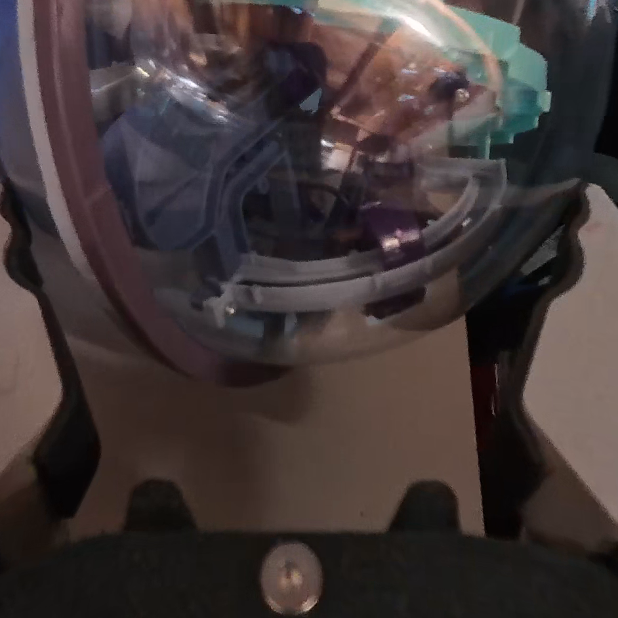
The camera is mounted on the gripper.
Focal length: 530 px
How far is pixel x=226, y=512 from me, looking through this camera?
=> I'd estimate 17.6 centimeters.
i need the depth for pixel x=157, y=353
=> Approximately 10.4 centimeters.
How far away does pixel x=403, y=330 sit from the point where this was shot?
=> It's 11.7 centimeters away.
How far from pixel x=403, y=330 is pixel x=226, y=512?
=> Estimated: 9.4 centimeters.
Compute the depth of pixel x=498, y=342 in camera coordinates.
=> 40.1 centimeters from the camera.
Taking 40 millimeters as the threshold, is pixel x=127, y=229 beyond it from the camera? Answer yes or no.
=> Yes
